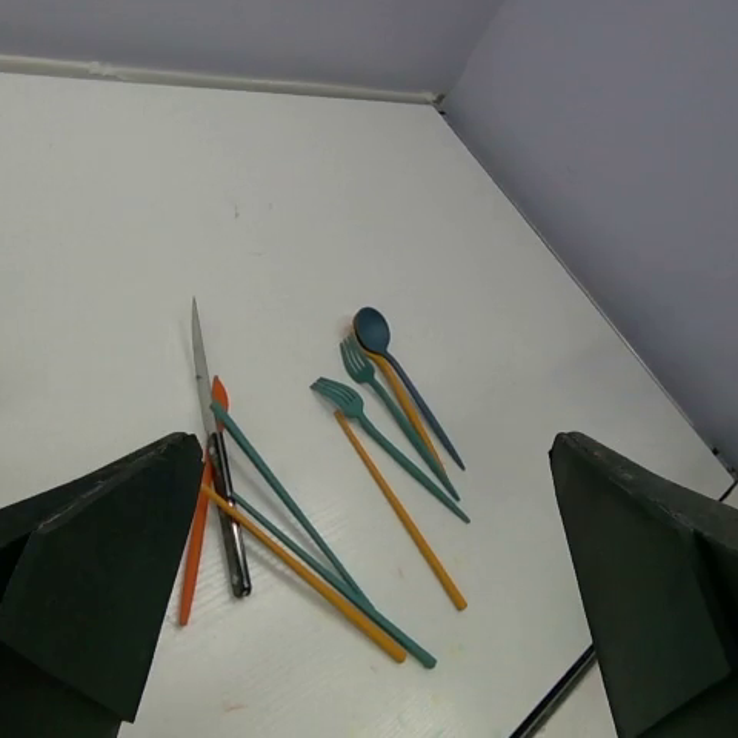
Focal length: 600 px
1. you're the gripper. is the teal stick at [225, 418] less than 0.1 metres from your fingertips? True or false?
False
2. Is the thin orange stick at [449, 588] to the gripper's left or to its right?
Right
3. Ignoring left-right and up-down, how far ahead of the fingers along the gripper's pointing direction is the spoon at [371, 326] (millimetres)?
Approx. 311 millimetres
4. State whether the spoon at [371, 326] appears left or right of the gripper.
Left
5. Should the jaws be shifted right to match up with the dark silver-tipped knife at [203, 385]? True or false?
False
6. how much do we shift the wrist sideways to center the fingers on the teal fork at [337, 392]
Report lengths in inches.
Left: 1.7 inches
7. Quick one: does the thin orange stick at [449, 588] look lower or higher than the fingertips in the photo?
Lower
